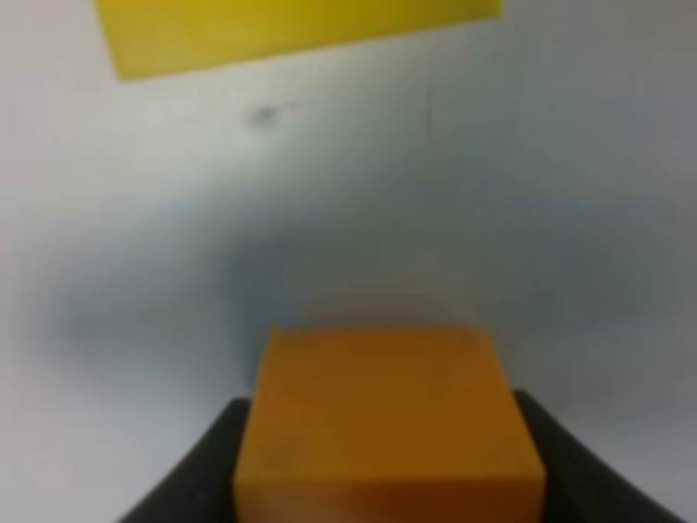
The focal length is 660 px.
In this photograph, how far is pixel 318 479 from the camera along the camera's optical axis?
0.297 feet

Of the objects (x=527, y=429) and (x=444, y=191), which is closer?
(x=527, y=429)

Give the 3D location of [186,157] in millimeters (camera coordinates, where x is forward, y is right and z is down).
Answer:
(118, -29, -19)

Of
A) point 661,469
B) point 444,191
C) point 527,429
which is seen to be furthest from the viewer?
point 661,469

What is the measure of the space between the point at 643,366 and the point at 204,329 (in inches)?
3.46

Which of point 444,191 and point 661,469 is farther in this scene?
point 661,469

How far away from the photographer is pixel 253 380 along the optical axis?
5.30 inches

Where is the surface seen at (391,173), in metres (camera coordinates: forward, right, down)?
(0.120, 0.007, -0.016)

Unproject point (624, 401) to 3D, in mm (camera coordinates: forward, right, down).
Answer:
(137, 56, 29)

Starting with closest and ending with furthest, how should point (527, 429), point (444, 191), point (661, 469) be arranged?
1. point (527, 429)
2. point (444, 191)
3. point (661, 469)

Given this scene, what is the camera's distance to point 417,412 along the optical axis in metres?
0.103

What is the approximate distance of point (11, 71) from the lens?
11.3 centimetres

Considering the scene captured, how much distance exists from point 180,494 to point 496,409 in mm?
49

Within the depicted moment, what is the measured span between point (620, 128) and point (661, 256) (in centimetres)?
2.7

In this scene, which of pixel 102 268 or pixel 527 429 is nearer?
pixel 527 429

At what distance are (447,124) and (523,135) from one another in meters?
0.014

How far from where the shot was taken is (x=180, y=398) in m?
0.136

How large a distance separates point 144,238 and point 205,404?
0.037 meters

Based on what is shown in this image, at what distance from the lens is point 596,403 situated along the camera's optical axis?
138 mm

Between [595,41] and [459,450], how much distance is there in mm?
70

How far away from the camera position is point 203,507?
8.5 cm

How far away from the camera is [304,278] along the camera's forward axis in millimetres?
127

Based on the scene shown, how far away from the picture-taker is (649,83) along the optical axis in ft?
0.375
